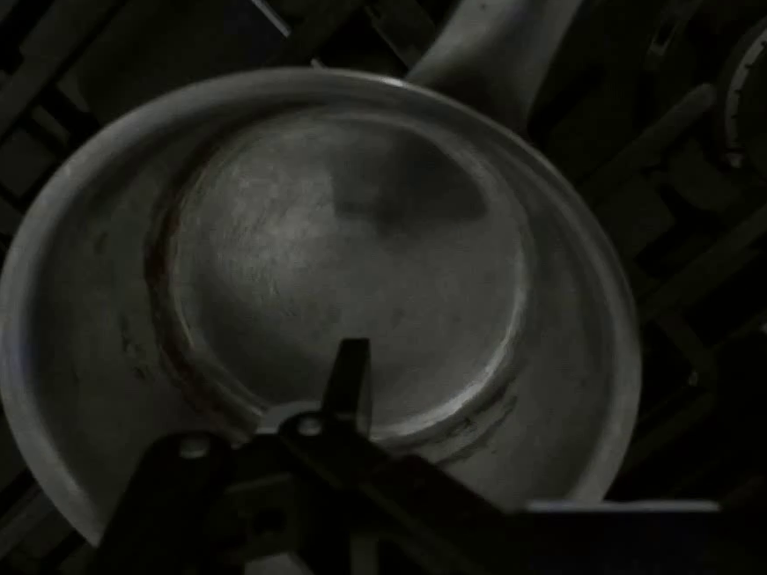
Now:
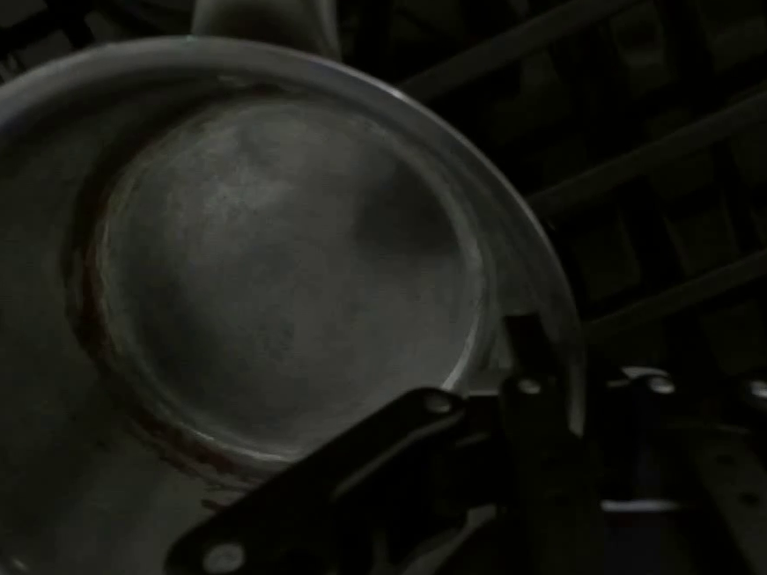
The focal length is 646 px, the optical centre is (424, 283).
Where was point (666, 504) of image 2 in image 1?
on the gripper
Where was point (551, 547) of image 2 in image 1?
on the gripper
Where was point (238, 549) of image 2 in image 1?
on the gripper
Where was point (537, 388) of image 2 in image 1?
on the gripper
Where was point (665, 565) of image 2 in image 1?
on the gripper
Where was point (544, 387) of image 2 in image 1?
on the gripper
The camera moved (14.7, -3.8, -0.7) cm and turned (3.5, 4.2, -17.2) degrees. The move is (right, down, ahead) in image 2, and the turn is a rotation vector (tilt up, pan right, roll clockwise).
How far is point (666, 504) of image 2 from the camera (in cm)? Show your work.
In image 1: it moves with the camera, so can't triangulate
Depth by eye ≈ 9.4 cm
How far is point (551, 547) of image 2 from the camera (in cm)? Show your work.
In image 1: it moves with the camera, so can't triangulate
Depth by eye ≈ 7.7 cm
